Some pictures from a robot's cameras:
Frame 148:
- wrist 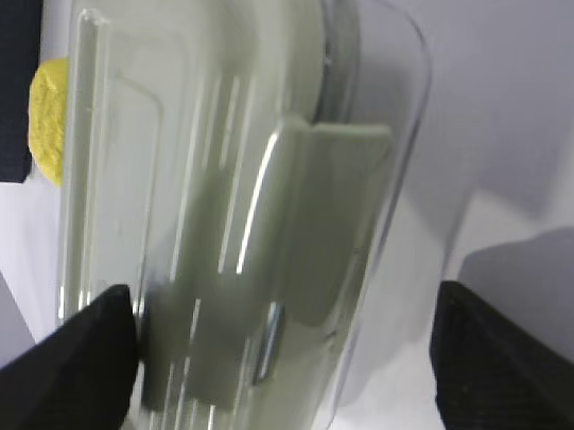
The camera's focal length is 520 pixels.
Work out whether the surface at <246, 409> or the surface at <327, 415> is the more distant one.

The surface at <327, 415>.

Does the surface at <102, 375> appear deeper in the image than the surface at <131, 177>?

No.

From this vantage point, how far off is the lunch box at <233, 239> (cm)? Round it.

9cm.

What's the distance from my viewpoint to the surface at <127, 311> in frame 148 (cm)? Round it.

11cm.

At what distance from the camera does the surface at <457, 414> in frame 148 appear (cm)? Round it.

11cm.

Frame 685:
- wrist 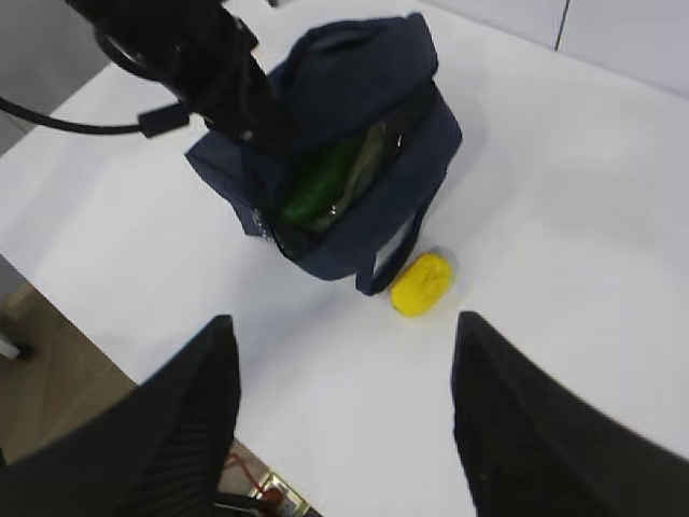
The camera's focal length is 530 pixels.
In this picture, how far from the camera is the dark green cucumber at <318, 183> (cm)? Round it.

46cm.

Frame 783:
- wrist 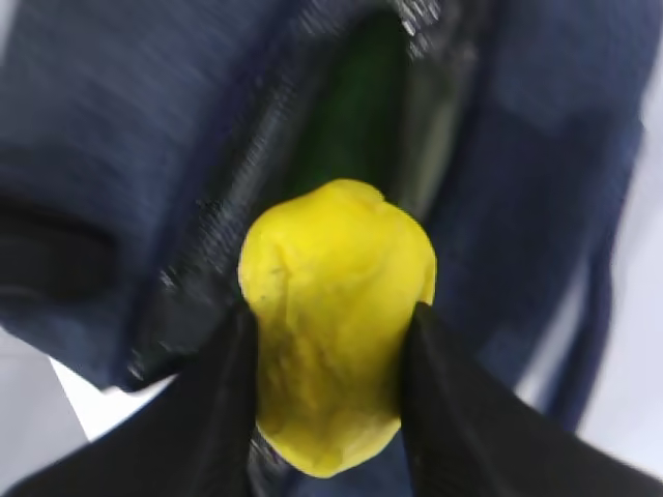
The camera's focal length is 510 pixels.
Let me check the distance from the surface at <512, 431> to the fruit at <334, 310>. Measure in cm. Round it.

4cm.

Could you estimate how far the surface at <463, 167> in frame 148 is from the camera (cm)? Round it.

13cm.

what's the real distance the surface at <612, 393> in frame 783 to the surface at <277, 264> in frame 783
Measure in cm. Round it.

18cm.

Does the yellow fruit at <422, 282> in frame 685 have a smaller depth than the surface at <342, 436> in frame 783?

No.

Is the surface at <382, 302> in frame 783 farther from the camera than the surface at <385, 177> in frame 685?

No.

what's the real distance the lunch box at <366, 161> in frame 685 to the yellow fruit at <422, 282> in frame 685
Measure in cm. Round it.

12cm.

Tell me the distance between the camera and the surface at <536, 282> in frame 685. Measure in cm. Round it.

52cm.

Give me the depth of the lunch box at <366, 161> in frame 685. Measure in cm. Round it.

47cm.

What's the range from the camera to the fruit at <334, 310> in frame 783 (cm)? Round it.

10cm.

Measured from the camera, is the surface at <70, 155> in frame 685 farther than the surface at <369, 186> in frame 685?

Yes.

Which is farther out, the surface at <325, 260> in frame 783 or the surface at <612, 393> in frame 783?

The surface at <612, 393> in frame 783.

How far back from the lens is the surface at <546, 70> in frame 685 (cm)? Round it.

65cm.

